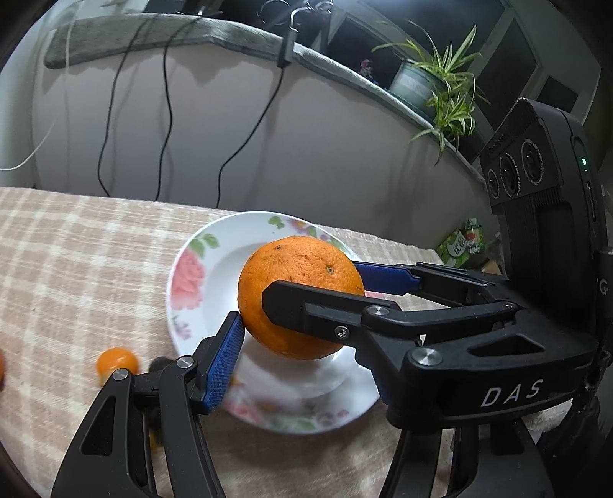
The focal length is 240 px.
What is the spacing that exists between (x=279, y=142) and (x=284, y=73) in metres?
0.125

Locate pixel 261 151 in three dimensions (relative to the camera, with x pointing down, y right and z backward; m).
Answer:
(-0.179, -0.071, -0.377)

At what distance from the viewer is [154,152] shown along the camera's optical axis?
12.41 inches

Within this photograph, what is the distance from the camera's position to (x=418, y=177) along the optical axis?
49.8 cm

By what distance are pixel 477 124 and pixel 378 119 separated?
154.1cm

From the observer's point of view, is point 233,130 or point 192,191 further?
point 192,191

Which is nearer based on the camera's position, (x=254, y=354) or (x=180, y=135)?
(x=254, y=354)

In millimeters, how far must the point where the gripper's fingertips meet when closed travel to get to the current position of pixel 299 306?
43

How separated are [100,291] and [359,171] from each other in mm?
469

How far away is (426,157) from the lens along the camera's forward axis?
1.483ft

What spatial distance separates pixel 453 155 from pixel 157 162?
636mm

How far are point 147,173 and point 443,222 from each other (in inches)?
31.91

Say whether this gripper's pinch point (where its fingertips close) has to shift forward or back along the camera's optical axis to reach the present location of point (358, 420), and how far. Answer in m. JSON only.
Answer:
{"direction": "forward", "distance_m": 0.019}

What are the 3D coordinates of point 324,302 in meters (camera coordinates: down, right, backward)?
(0.017, 0.008, -0.084)

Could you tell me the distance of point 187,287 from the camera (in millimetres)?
136

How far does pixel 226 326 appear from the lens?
98 millimetres

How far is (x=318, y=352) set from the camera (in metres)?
0.109

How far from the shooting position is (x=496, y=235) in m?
0.794

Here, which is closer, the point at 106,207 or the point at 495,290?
the point at 495,290

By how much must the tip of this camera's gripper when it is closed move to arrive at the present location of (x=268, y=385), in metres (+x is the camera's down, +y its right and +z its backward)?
(0.048, -0.021, -0.002)

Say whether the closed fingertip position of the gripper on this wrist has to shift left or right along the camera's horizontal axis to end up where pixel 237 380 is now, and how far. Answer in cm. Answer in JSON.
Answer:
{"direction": "left", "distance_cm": 3.7}

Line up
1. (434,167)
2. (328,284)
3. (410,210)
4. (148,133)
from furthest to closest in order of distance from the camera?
1. (410,210)
2. (434,167)
3. (148,133)
4. (328,284)

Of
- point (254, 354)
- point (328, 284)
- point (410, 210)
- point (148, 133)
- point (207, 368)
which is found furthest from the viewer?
point (410, 210)

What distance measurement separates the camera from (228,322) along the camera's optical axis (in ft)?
0.336

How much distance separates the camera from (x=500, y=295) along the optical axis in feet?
0.241

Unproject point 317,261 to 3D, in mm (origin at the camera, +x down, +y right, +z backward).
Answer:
(3, 7, -114)

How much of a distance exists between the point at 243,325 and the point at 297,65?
1.158 feet
